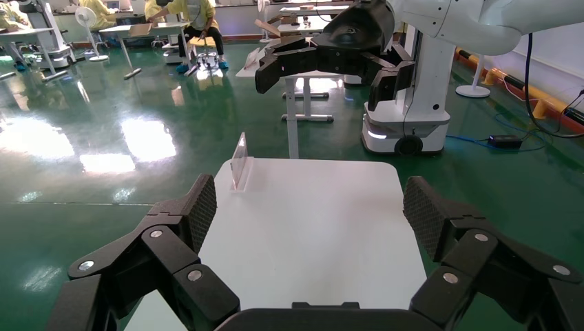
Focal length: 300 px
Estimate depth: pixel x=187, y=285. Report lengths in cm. 8.3 cm
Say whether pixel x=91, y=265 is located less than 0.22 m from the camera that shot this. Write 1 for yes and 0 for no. 1
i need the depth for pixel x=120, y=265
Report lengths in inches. 3.9 in
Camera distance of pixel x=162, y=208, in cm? 12.3 cm
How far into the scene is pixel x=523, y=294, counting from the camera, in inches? 3.8 in
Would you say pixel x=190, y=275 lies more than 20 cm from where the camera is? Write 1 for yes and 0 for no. 0
